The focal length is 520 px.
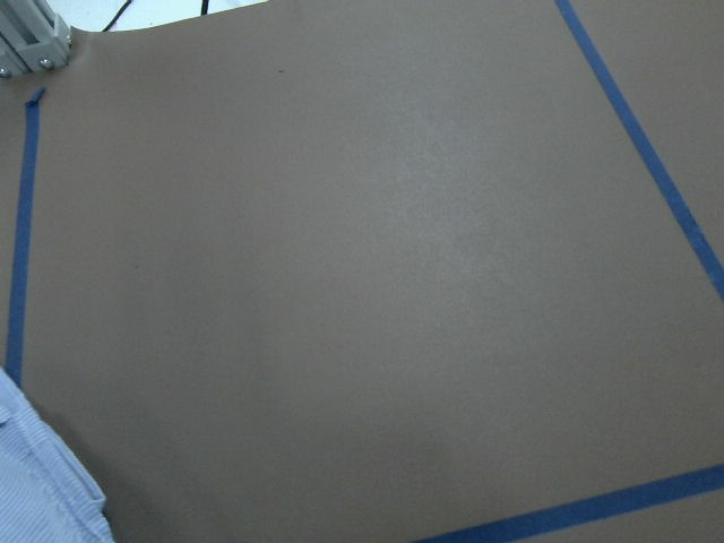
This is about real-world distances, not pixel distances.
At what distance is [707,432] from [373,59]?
1.016ft

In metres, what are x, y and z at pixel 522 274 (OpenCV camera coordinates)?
(0.090, 0.003, 0.298)

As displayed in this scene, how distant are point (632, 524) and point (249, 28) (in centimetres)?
40.7

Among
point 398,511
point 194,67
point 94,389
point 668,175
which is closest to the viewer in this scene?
point 398,511

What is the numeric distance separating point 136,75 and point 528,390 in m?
0.354

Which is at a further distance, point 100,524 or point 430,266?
point 430,266

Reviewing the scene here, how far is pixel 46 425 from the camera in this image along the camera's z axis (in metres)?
0.280

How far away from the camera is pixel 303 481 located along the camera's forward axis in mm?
259

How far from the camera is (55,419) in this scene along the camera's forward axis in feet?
0.931

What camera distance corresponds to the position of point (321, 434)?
26.8 centimetres

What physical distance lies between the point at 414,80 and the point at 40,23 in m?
0.266

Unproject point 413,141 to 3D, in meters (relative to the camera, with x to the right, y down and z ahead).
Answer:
(0.033, -0.085, 0.346)

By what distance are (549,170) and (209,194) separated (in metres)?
0.217

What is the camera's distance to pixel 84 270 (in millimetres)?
324

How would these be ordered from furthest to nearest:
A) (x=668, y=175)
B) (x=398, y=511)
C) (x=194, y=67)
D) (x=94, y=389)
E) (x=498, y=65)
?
(x=194, y=67), (x=498, y=65), (x=668, y=175), (x=94, y=389), (x=398, y=511)

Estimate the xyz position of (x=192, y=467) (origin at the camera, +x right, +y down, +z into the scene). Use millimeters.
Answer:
(-87, 101, 267)

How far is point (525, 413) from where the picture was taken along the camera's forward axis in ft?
0.868

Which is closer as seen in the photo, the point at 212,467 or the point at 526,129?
the point at 212,467

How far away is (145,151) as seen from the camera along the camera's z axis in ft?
1.187

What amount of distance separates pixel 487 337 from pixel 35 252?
0.284 m

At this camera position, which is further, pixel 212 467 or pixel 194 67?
pixel 194 67

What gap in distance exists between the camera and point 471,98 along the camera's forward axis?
0.357m

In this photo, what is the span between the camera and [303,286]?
306 mm
